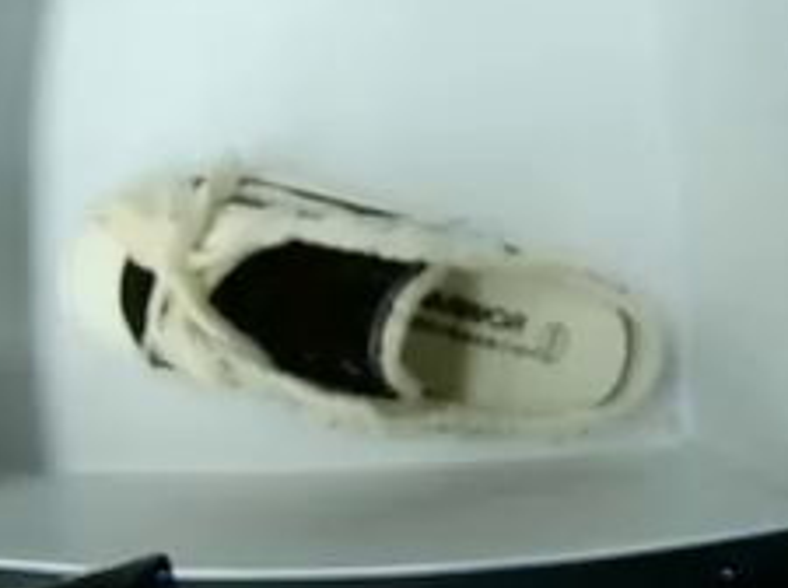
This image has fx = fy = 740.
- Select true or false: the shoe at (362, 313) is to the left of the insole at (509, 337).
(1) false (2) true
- 2
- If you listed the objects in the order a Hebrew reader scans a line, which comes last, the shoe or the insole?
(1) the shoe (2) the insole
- 1
